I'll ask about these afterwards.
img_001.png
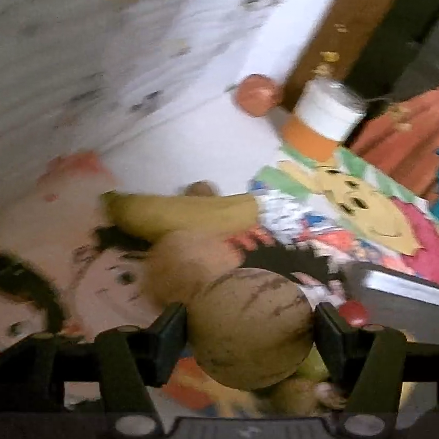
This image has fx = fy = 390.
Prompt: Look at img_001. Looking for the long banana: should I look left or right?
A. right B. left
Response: B

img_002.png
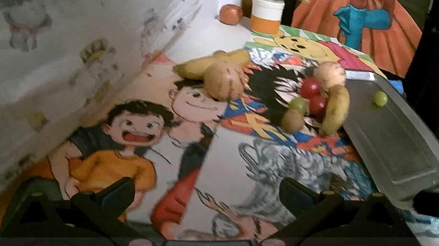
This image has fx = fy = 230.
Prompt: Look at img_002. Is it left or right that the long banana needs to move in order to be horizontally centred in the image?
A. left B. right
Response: A

